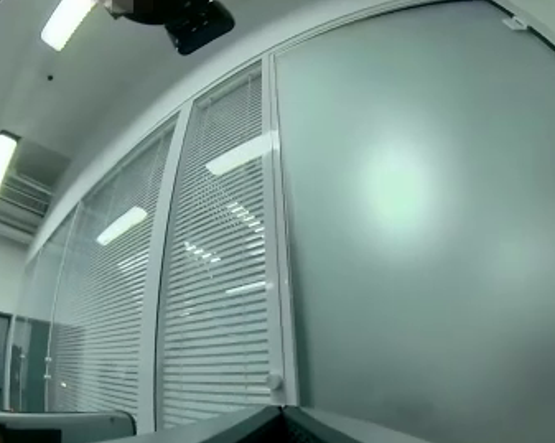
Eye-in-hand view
The range from the camera to the door at (488,241) is 33.0 centimeters.
The point at (368,359) has a depth from the camera of 33.6 centimeters.
Depth comparison of the point at (129,312) and the point at (267,71): the farther is the point at (267,71).
